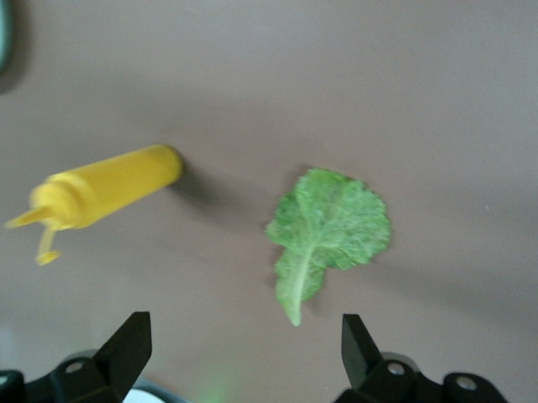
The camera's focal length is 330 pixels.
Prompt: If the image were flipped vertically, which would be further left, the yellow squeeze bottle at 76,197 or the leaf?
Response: the yellow squeeze bottle

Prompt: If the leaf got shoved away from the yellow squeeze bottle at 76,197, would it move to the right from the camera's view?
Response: yes

